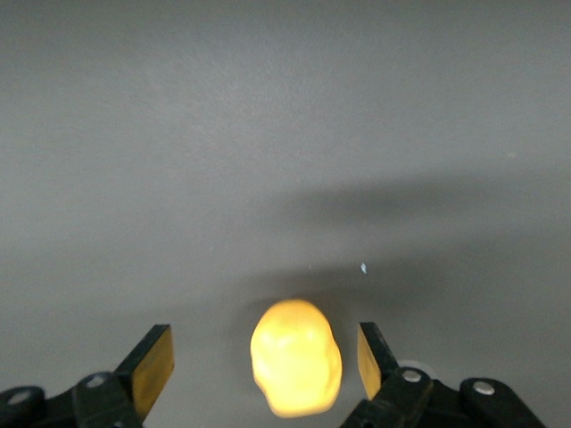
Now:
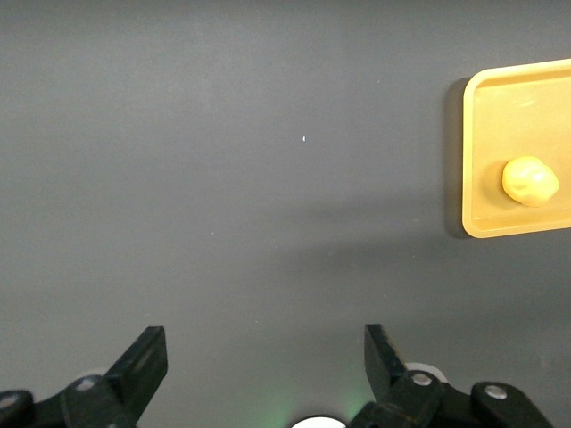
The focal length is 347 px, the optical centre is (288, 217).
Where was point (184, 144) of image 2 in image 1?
[137, 284]
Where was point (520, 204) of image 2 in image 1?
out of view
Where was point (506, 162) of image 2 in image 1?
out of view
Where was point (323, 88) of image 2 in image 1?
[397, 175]
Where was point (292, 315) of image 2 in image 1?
out of view
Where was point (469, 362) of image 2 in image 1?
out of view
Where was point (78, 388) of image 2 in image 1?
on the gripper
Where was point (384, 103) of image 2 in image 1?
[522, 198]
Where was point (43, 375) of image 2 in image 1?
out of view
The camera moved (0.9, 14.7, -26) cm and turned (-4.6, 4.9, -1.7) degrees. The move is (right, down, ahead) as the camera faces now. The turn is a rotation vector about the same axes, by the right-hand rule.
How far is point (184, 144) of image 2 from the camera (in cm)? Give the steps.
Same point in image 1: (137, 284)
Lens distortion: small
With the camera's turn undone = (137, 284) rotated by (4.6, -4.9, 1.7) degrees = (101, 253)
Parallax in y = 253 - 144 = 109 px
Pixels from centre = 253 - 217 = 36 px
Depth = (focal length × move down - pixels from centre × move ahead) / parallax = (347 × 14.7 - 36 × (-26)) / 109 = (5100.9 - (-936)) / 109 = 6036.9 / 109 = 55.4 cm
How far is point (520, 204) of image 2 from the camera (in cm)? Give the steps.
Same point in image 1: out of view, so can't triangulate
Depth by eye ≈ 58.1 cm
